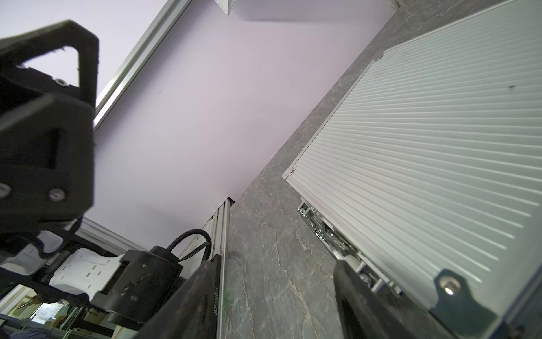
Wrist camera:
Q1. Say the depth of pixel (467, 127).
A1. 4.7 inches.

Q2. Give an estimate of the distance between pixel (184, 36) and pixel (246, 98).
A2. 7.9 inches.

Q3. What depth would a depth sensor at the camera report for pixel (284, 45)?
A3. 20.2 inches.

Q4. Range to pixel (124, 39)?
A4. 17.3 inches.

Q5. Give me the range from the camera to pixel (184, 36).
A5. 18.6 inches.

